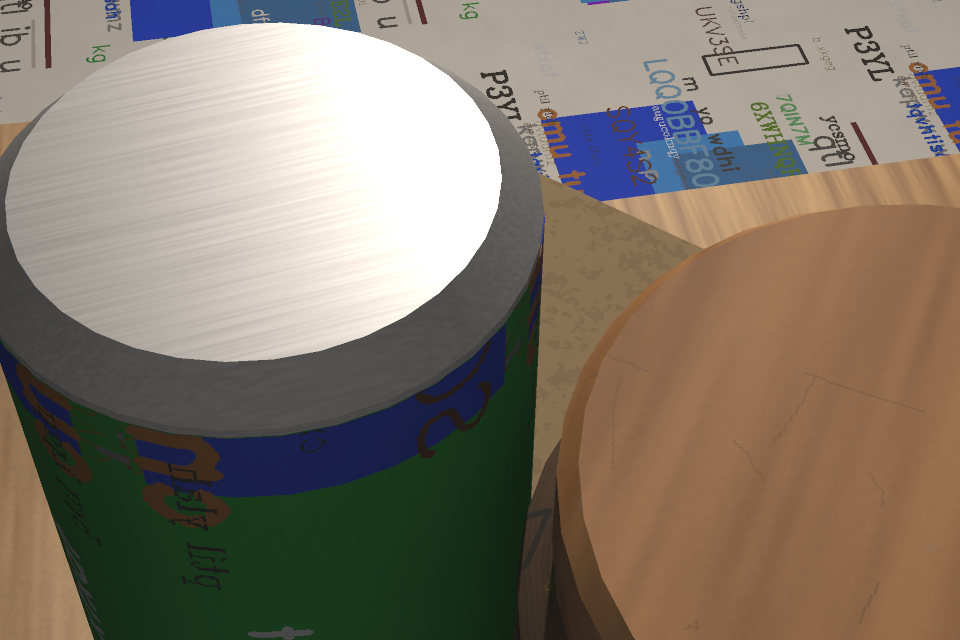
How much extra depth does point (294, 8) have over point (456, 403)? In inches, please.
61.6

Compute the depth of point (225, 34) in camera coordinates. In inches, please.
6.3

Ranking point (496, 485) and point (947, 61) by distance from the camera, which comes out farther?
point (947, 61)

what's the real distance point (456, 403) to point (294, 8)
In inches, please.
63.5

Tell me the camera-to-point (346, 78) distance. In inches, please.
6.1

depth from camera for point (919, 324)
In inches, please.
6.4

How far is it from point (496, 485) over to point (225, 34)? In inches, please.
2.1

